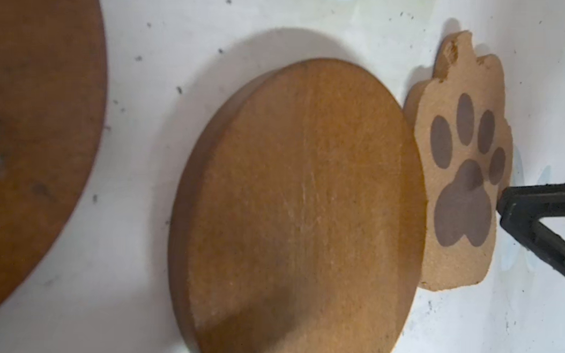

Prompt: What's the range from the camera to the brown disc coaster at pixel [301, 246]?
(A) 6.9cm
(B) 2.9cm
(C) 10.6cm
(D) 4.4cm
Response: (C) 10.6cm

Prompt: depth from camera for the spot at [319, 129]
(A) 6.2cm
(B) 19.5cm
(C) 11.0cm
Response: (C) 11.0cm

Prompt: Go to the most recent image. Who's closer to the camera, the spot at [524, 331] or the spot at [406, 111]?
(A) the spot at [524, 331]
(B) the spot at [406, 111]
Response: (B) the spot at [406, 111]

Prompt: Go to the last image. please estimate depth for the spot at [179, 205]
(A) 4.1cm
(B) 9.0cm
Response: (B) 9.0cm

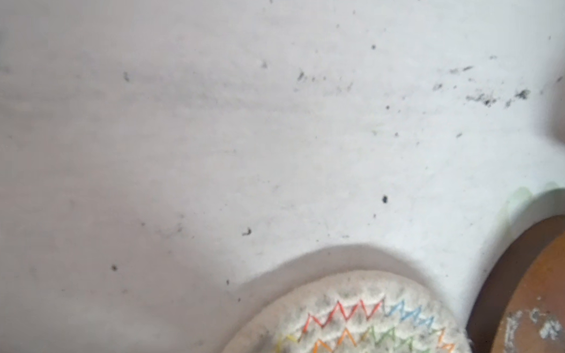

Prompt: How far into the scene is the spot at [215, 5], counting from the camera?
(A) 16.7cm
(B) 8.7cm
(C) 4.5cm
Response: (B) 8.7cm

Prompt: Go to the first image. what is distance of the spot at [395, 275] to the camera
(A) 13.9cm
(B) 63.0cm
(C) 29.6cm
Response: (A) 13.9cm

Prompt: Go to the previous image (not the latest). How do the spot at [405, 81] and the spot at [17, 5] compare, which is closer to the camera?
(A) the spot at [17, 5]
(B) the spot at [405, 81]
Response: (A) the spot at [17, 5]

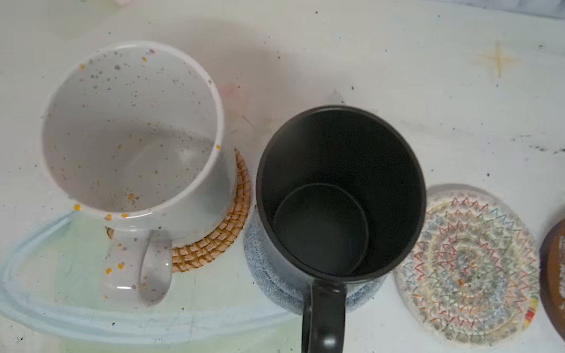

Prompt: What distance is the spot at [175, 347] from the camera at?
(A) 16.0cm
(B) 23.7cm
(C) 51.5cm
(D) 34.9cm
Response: (B) 23.7cm

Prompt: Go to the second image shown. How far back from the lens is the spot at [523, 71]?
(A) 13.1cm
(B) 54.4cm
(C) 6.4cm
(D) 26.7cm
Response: (A) 13.1cm

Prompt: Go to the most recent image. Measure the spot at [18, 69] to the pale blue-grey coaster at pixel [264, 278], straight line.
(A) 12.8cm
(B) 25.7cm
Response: (B) 25.7cm

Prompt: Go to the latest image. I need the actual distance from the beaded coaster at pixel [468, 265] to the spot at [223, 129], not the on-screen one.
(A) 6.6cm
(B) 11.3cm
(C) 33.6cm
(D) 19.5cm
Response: (D) 19.5cm

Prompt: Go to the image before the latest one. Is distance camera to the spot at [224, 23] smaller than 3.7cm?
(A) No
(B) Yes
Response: (A) No

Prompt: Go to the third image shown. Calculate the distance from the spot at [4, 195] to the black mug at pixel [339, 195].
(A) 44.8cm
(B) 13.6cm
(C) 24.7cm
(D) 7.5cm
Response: (C) 24.7cm

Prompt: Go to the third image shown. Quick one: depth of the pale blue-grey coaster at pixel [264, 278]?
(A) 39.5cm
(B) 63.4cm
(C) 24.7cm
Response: (C) 24.7cm

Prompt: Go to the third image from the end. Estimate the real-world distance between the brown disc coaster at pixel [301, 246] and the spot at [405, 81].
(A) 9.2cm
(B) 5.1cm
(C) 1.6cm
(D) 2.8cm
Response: (A) 9.2cm

